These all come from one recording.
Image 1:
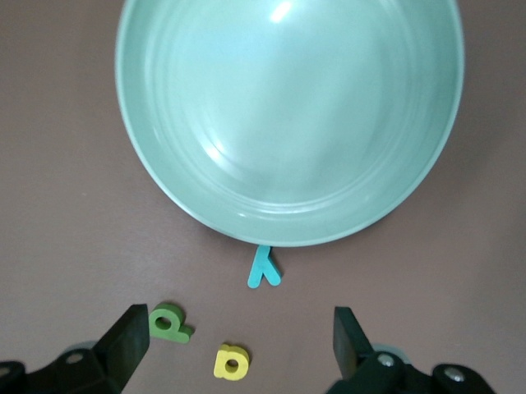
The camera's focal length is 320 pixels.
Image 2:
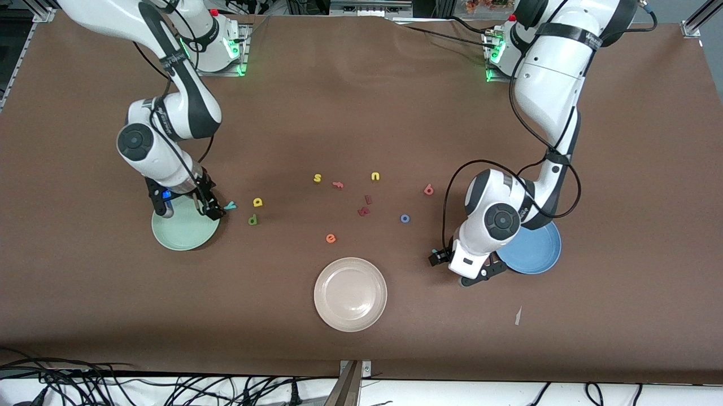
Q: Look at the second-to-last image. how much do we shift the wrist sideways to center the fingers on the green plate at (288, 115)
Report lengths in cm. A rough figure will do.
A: right: 3cm
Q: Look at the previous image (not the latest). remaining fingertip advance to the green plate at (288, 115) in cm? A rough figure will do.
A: 5cm
